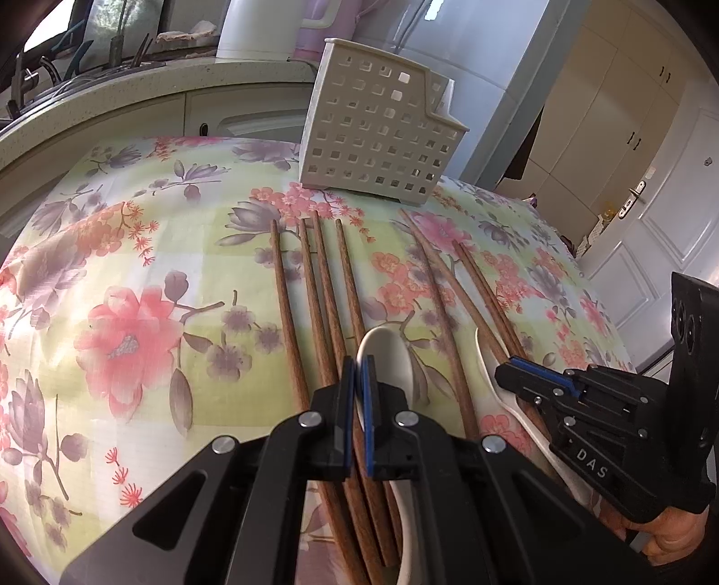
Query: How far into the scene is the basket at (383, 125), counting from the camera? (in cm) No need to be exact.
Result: 22
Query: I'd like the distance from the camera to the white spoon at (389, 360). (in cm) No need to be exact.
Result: 14
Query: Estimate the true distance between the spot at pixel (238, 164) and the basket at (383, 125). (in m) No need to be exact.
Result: 0.16
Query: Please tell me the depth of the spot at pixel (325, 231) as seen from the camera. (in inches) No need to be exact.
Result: 9
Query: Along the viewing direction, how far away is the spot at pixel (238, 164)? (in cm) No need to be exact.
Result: 26
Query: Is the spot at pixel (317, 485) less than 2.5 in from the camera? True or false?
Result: false
